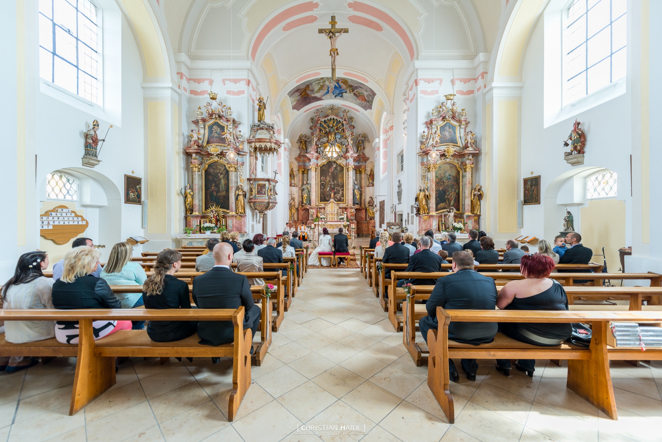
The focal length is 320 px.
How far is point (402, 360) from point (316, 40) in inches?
541

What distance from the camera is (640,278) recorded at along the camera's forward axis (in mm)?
3959

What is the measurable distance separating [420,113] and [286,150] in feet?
35.6

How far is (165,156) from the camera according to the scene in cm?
921

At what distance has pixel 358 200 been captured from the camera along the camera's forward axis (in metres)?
21.2

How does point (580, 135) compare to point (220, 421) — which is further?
point (580, 135)

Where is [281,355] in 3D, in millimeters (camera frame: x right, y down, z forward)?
(-516, 1413, 3314)

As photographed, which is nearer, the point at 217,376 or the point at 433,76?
the point at 217,376

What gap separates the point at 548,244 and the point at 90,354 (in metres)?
5.16

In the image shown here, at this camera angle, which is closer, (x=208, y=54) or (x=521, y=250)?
(x=521, y=250)

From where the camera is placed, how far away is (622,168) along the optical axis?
5973 mm

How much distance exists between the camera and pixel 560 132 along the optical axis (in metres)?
7.58

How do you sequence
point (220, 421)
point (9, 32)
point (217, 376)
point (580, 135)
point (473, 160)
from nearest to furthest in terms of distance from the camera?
point (220, 421), point (217, 376), point (9, 32), point (580, 135), point (473, 160)

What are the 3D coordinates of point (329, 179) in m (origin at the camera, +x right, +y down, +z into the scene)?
(-0.09, -2.75, 20.98)

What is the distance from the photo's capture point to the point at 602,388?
91.3 inches

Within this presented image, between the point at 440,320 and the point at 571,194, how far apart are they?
7447mm

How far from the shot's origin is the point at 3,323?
3.02m

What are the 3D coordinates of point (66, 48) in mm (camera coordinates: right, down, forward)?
(-5648, -3688, 6750)

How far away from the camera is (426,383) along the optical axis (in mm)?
2738

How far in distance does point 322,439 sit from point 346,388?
637 mm

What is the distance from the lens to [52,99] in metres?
5.98

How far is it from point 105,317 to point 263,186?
8969 mm

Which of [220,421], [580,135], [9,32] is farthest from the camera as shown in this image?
[580,135]
